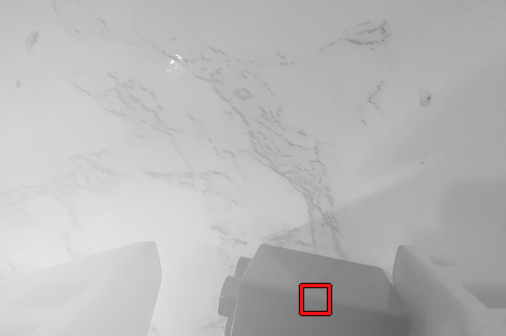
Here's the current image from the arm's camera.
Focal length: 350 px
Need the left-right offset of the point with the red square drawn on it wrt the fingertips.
8 mm right
